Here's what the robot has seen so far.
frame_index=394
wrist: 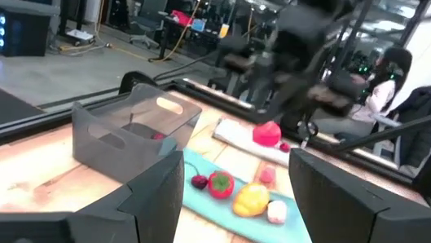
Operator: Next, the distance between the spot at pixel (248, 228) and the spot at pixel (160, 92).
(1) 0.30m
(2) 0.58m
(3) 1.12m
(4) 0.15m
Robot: 1
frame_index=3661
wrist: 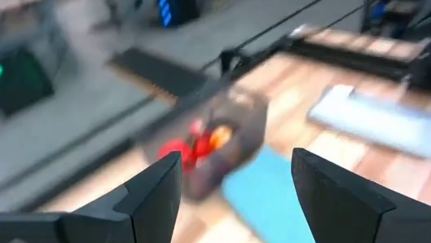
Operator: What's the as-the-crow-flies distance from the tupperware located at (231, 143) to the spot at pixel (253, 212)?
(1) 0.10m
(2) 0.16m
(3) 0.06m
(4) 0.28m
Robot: 1
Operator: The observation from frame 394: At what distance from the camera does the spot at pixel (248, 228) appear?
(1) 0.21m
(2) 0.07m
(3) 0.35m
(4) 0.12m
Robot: 3
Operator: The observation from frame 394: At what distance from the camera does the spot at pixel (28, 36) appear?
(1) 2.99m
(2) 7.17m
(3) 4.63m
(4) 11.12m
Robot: 1
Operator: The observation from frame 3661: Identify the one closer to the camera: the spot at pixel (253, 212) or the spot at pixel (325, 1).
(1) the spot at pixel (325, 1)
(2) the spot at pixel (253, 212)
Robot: 2
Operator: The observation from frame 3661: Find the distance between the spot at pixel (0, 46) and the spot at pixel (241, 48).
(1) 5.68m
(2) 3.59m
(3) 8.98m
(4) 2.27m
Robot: 4
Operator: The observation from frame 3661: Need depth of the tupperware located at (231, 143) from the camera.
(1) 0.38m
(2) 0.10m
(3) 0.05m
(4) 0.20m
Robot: 1
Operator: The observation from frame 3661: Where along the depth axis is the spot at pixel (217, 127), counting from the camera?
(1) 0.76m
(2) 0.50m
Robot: 2
